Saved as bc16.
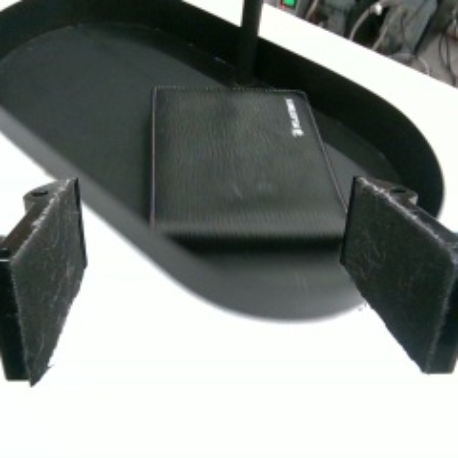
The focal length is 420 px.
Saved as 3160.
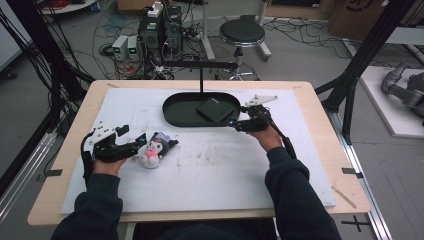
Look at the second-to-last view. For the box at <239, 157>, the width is 3.7 inches.
